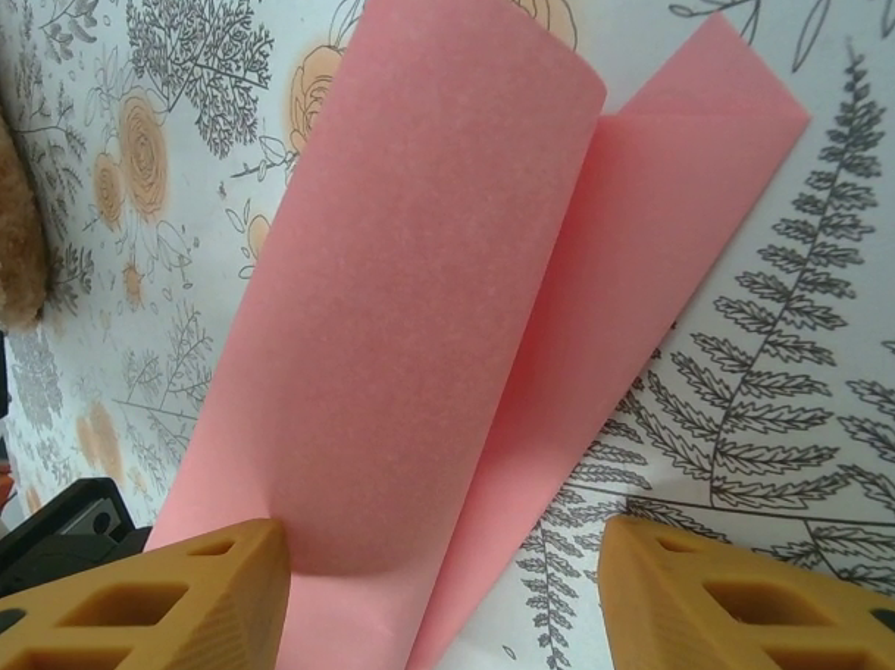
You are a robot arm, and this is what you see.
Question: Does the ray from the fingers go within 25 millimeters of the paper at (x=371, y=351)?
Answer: no

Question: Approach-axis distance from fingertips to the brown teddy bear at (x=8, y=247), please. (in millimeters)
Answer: approx. 191 millimeters

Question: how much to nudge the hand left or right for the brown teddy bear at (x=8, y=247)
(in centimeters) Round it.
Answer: left: 20 centimeters

